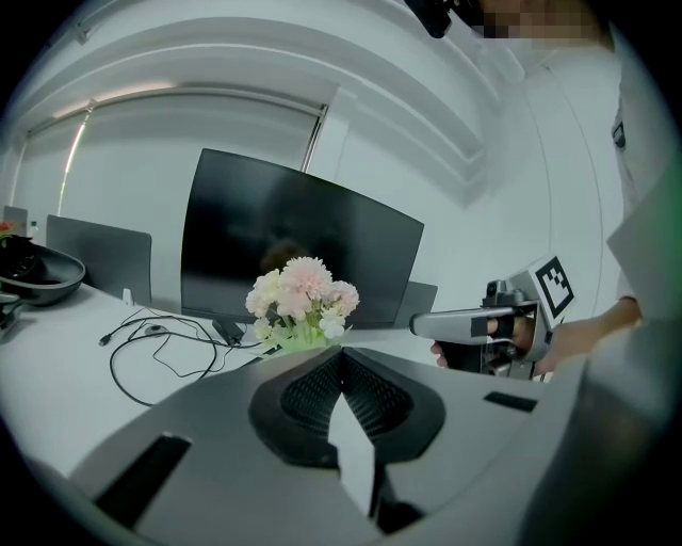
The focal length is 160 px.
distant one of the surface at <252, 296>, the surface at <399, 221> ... the surface at <399, 221>
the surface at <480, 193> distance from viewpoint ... 79 cm
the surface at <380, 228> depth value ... 41 cm
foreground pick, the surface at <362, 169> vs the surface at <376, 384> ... the surface at <376, 384>
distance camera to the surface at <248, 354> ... 36 cm
